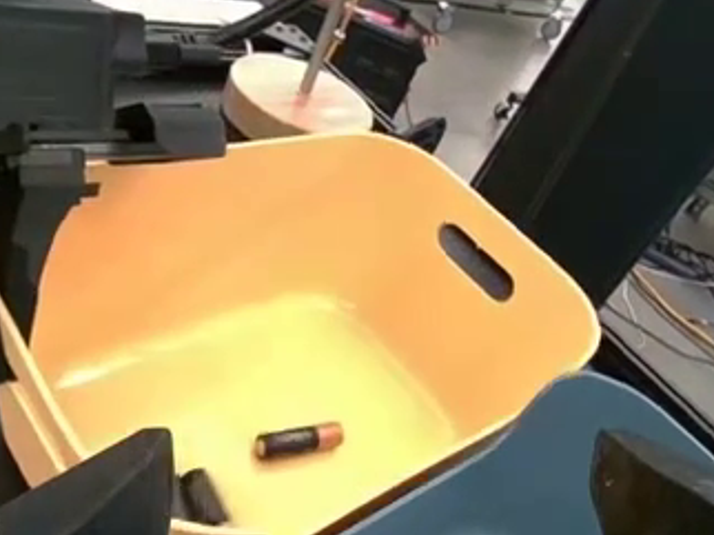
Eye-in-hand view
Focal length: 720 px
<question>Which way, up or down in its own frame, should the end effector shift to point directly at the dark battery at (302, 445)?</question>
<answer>down</answer>
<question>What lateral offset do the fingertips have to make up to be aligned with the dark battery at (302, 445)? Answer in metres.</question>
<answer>left 0.015</answer>
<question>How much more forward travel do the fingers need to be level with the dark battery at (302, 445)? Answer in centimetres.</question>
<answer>26.4</answer>
